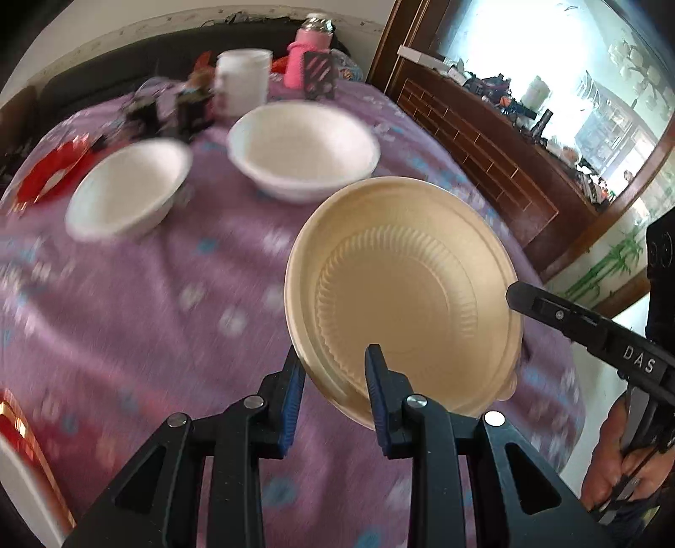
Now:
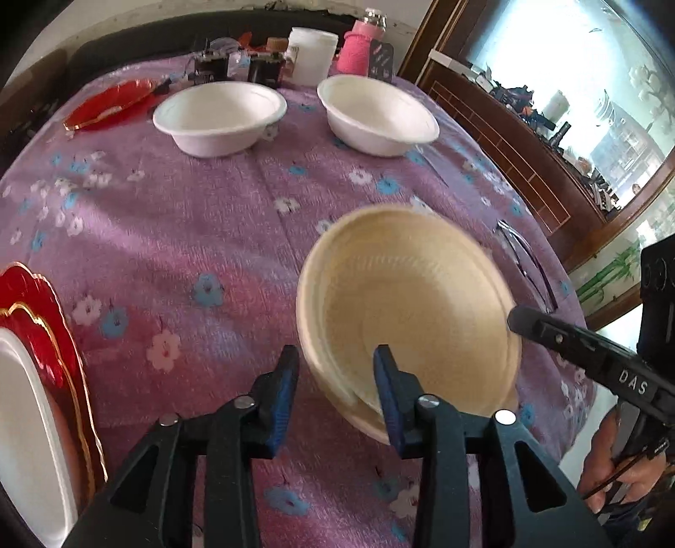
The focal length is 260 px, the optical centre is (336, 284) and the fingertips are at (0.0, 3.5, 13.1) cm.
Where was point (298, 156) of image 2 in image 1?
[211, 225]
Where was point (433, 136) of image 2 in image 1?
[369, 169]
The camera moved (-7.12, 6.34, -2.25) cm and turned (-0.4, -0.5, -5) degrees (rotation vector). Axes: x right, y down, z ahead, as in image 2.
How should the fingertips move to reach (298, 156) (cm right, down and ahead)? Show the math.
In image 1: (211, 225)
Lens distortion: too large to triangulate
Estimated depth ~ 23.7 cm
Right of the camera ~ -3.8 cm
Down from the camera ~ -12.8 cm
From the fingertips = (right, down, depth) - fingertips = (-3.8, -12.8, 23.7) - (0.0, 3.5, 13.1) = (-3.8, -16.3, 10.6) cm
If I closed now, would that point be between the fingertips? no
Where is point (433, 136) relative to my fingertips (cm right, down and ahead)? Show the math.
In image 1: (369, 169)
Lens distortion: too large to triangulate
Estimated depth ~ 24.6 cm
Right of the camera ~ 11.0 cm
Down from the camera ~ -16.8 cm
From the fingertips = (right, down, depth) - fingertips = (11.0, -16.8, 24.6) - (0.0, 3.5, 13.1) = (11.0, -20.3, 11.5) cm
If I closed now, would that point be between the fingertips? no
